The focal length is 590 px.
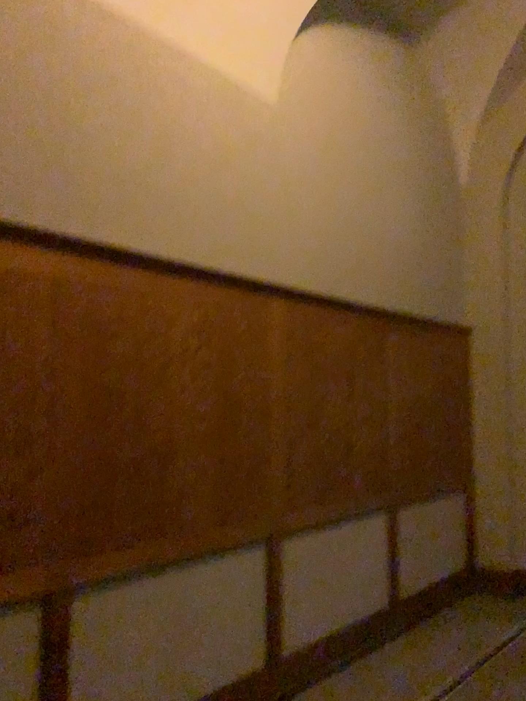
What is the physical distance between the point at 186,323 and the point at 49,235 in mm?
755

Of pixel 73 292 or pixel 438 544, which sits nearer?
pixel 73 292

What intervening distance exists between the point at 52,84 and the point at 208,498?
1.93 m

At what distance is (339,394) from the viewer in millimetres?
3623

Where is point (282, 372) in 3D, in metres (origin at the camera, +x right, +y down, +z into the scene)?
(0.11, 0.16, 3.25)

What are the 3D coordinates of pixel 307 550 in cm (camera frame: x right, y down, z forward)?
(26, 119, 337)

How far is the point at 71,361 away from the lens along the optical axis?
231 centimetres

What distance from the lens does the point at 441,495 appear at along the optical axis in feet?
15.1

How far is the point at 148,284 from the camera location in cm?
261

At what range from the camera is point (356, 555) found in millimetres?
3736

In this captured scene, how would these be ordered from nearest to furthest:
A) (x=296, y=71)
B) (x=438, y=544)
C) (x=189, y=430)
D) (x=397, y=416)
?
(x=189, y=430), (x=296, y=71), (x=397, y=416), (x=438, y=544)

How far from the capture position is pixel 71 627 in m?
2.26

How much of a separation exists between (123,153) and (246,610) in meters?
2.30

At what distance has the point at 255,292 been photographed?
3.13 meters

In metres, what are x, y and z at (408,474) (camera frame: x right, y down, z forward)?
(1.05, 0.94, 4.22)

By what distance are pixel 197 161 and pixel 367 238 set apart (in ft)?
5.03

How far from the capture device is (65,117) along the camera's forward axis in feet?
7.79

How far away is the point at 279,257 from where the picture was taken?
131 inches

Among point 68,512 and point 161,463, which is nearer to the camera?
point 68,512

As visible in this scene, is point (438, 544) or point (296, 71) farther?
point (438, 544)

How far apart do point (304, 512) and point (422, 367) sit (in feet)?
5.41

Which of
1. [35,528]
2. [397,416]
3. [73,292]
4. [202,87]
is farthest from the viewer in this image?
[397,416]

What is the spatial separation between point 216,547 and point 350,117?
2.87m
